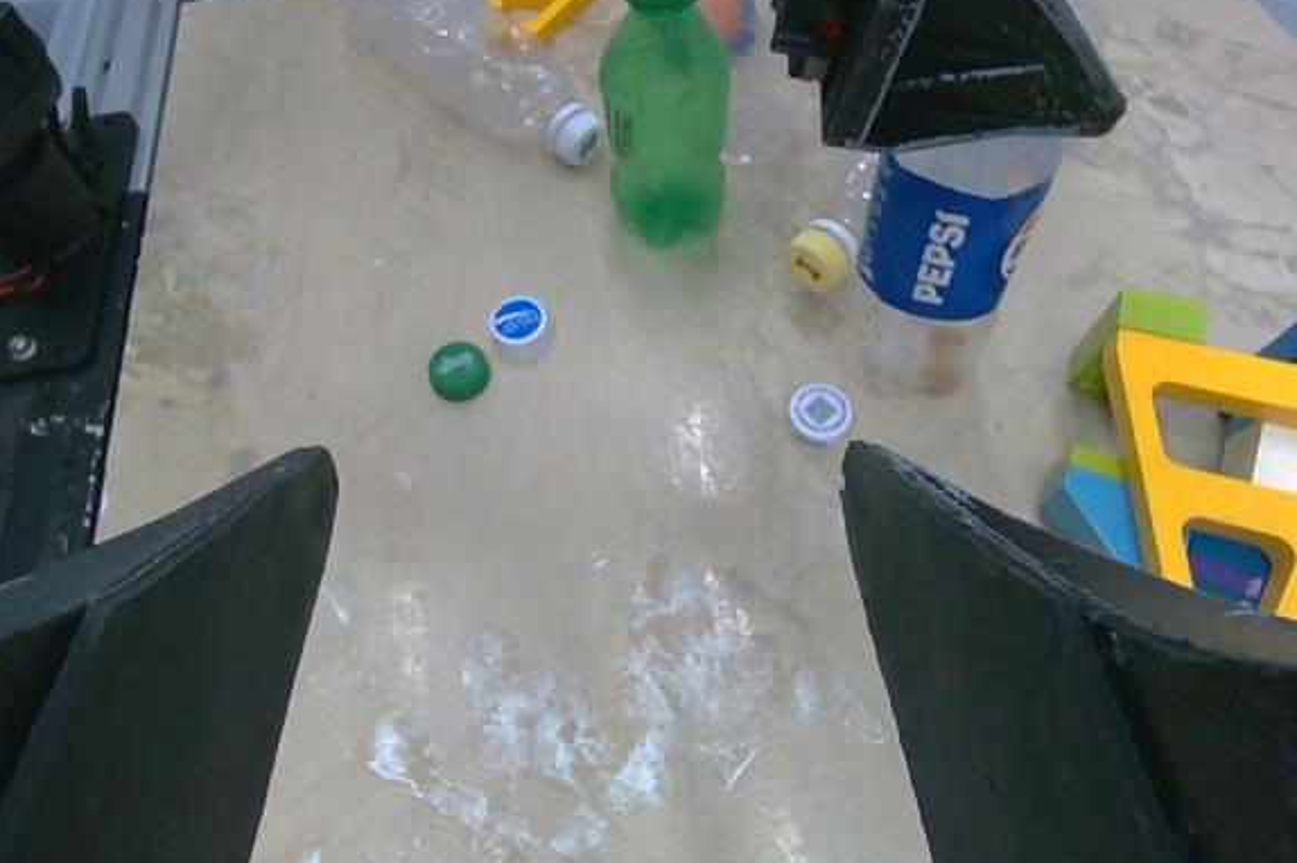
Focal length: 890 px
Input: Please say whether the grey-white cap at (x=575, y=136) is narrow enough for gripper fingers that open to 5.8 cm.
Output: yes
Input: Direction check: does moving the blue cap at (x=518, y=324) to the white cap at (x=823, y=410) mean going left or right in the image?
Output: right
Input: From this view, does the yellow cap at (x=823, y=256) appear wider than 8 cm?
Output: no
